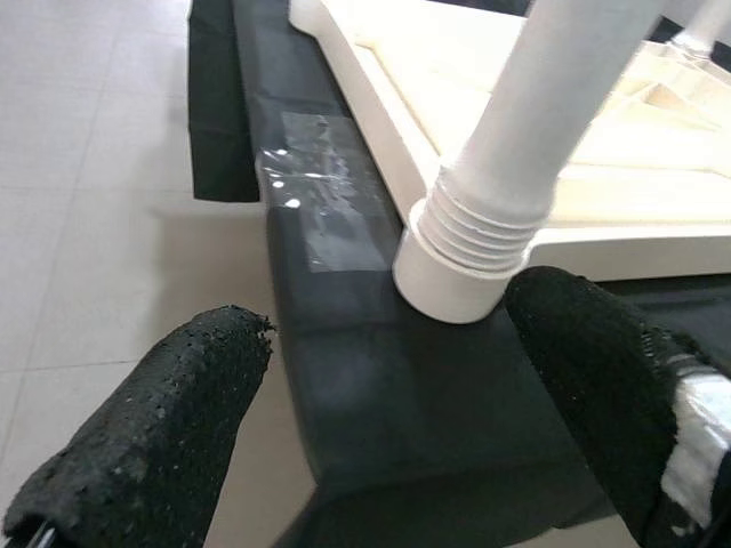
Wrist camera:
Q1. Now determine: the spot at (x=593, y=405) or the spot at (x=425, y=401), which is farther from the camera? Tell me briefly.
A1. Probably the spot at (x=425, y=401).

Q2. In this image, which is closer: the spot at (x=318, y=130) or the spot at (x=629, y=333)? Answer in a sentence.
A2. The spot at (x=629, y=333) is closest.

Q3. I want to know how far the spot at (x=377, y=126) is from the camera. I need it in inches. Tell me briefly.
A3. About 10.8 inches.

Q4. Is the spot at (x=181, y=446) less than 1 inch from the camera? Return a boolean.
A4. False

Q5. What is the distance between the camera and the spot at (x=273, y=162) in inches? Answer in a sentence.
A5. I'd say 10.2 inches.

Q6. distance between the spot at (x=273, y=162) and the spot at (x=377, y=126) in inches? Answer in a sentence.
A6. That's roughly 2.6 inches.

Q7. What distance separates the spot at (x=181, y=446) from the spot at (x=425, y=401) in inches? Answer in a sentence.
A7. I'd say 4.5 inches.

Q8. How far do you reckon the spot at (x=318, y=130) is from the spot at (x=629, y=333) in inches? Tell me briefly.
A8. Somewhere around 10.1 inches.

